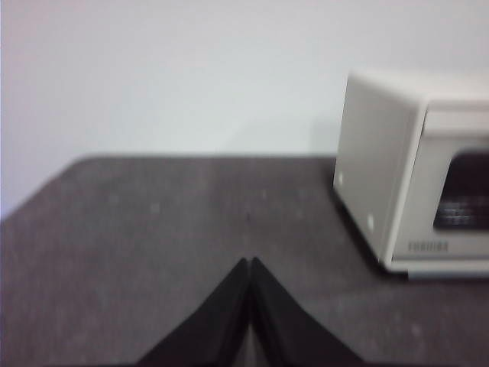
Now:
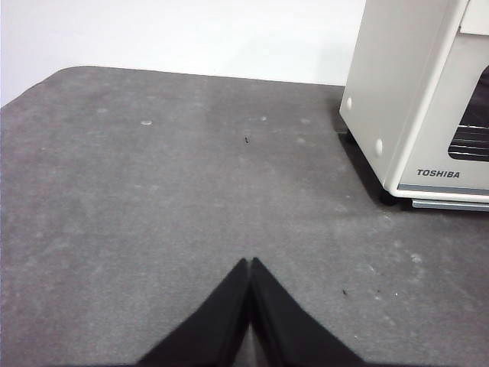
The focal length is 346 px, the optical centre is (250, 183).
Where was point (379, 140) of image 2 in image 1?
[370, 216]
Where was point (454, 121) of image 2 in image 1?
[433, 203]
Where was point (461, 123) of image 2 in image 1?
[441, 202]
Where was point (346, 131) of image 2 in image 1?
[341, 203]
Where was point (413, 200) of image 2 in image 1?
[408, 272]
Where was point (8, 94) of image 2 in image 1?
[25, 183]
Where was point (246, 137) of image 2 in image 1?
[248, 215]
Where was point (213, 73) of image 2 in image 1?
[215, 153]
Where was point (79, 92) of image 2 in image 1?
[92, 181]
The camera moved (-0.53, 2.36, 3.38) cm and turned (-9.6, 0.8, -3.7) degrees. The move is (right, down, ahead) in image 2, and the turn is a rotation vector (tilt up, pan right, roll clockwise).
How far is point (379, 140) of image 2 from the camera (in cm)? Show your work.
Same point in image 1: (370, 216)
Lens distortion: small
Corrected for the turn = (370, 216) rotated by (9.6, -0.8, 3.7) degrees = (364, 165)
Parallax in y = 165 - 140 = 25 px
Pixels from centre = 165 - 183 = -18 px
Depth = (focal length * move down - pixels from centre * move ahead) / parallax = (346 * 2.36 - (-18) * 3.38) / 25 = (816.56 - (-60.84)) / 25 = 877.4 / 25 = 35.1 cm
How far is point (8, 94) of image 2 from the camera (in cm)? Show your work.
Same point in image 1: (25, 183)
Lens distortion: small
Corrected for the turn = (25, 183) rotated by (9.6, -0.8, 3.7) degrees = (16, 109)
Parallax in y = 109 - 94 = 15 px
Pixels from centre = 109 - 183 = -74 px
Depth = (focal length * move down - pixels from centre * move ahead) / parallax = (346 * 2.36 - (-74) * 3.38) / 15 = (816.56 - (-250.12)) / 15 = 1066.68 / 15 = 71.1 cm
